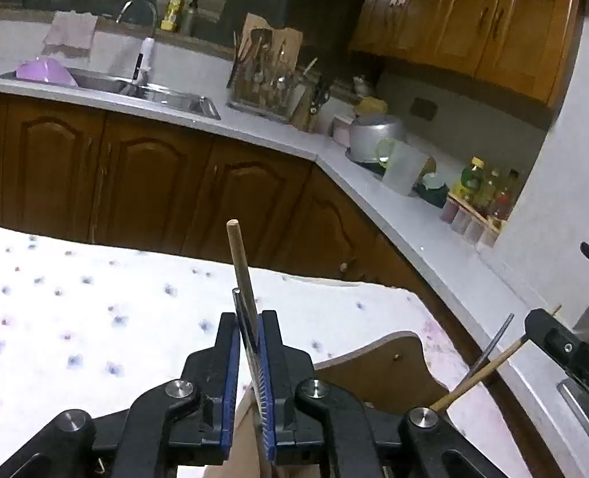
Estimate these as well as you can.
Out of the point at 389,313 and the point at 440,178, which one is the farther away? Answer: the point at 440,178
Kindly provide the distance between the utensil rack at 267,81 and the sink at 125,85. Don't use digits. Answer: five hundred eighty-four millimetres
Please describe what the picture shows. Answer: A black gripper holds a thin metallic utensil and a wooden stick above a brown holder on a cloth-covered table, with wooden cabinets, a sink and assorted cookware on a counter in the background.
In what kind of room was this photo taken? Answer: The photo was taken in a kitchen.
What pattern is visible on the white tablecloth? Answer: Small, scattered blue and pink flower-like marks
Depth reading at the utensil rack at 267,81? Don't use digits. Answer: one thousand three hundred sixty-one millimetres
Of the point at 51,383 and the sink at 125,85, which lies nearer to the camera? Answer: the point at 51,383
